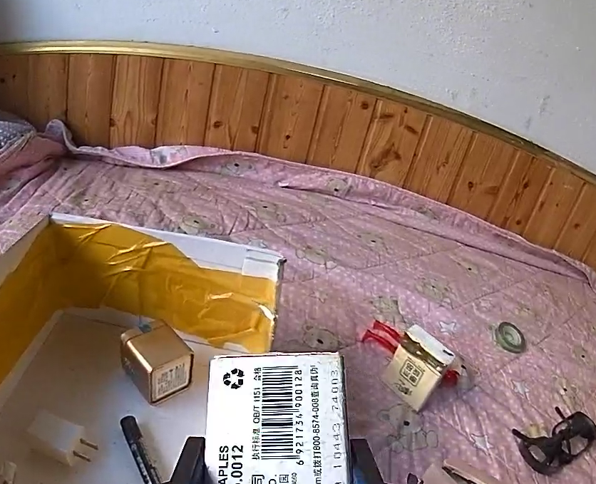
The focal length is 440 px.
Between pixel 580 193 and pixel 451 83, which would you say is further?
pixel 580 193

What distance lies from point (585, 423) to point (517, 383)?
0.107m

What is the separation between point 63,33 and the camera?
658mm

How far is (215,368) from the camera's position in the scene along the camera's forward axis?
0.115 m

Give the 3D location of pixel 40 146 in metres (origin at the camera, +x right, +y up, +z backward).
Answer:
(-0.430, 0.185, -0.649)

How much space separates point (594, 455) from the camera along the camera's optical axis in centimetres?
40.1

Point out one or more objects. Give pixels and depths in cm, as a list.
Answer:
- bed [419,281]: 63.4 cm
- open carton [162,253]: 37.6 cm
- pen [141,450]: 29.4 cm
- plug [60,440]: 27.0 cm
- pink bear-print quilt [455,296]: 62.7 cm
- gold cube [159,363]: 33.2 cm

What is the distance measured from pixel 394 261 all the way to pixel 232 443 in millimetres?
591

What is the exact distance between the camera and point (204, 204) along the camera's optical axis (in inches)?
25.99

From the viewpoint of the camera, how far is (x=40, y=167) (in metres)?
0.648

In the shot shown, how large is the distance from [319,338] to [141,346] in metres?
0.203

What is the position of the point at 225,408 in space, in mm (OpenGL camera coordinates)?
(-19, -43, -106)

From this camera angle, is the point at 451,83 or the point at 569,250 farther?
the point at 569,250

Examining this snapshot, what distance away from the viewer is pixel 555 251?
83.8 centimetres

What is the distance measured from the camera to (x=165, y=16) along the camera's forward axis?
2.156 feet

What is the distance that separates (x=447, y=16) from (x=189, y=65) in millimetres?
440

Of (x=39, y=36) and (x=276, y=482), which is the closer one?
(x=276, y=482)

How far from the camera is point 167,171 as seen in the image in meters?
0.739
